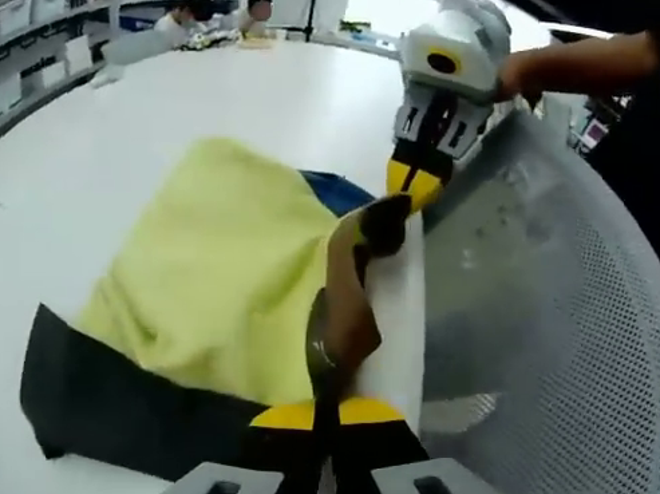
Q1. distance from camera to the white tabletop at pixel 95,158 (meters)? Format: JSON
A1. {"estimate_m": 0.295}

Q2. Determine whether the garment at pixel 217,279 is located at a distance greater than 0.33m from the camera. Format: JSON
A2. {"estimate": false}

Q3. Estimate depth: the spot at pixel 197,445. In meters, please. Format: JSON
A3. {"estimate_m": 0.118}

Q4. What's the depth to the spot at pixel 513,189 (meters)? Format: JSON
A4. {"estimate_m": 0.221}

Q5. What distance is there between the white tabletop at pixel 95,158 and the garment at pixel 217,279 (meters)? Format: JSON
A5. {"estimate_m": 0.321}

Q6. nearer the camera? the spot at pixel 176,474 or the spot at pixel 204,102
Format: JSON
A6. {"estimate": "spot at pixel 176,474"}

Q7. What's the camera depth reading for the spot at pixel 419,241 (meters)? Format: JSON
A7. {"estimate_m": 0.280}

